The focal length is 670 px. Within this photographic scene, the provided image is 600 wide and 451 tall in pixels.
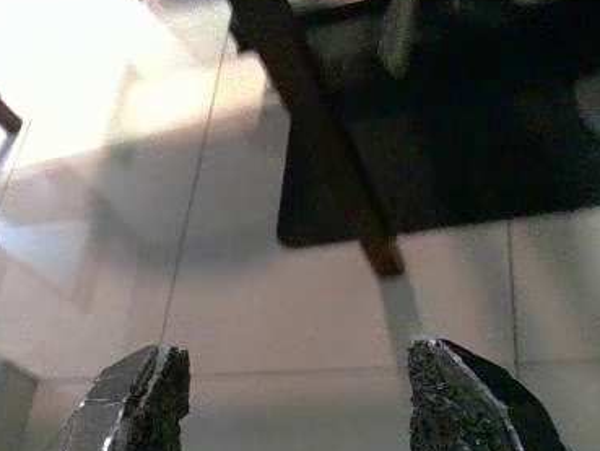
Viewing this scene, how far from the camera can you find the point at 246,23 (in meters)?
0.608

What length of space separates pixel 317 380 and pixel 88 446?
0.801m

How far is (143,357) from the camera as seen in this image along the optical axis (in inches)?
4.05

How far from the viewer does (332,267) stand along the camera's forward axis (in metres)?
0.937

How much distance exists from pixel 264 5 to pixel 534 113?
1.679 feet

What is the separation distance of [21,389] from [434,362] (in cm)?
112.4

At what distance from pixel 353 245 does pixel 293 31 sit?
0.384 meters

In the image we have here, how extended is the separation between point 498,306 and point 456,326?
5.6 centimetres

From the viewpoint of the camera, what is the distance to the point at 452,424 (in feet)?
0.298

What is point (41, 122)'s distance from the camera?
60.60 inches

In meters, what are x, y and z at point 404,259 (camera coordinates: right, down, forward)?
(0.135, 0.046, 0.911)

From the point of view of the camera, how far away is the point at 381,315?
2.878ft

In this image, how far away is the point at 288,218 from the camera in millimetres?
1018

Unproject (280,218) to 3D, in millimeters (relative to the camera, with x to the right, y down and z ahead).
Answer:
(-33, -10, 1024)

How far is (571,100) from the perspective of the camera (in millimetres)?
967

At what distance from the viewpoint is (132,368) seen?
0.310ft

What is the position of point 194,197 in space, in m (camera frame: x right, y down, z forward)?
(-0.185, -0.048, 1.140)

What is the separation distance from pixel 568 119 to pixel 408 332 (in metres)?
0.365
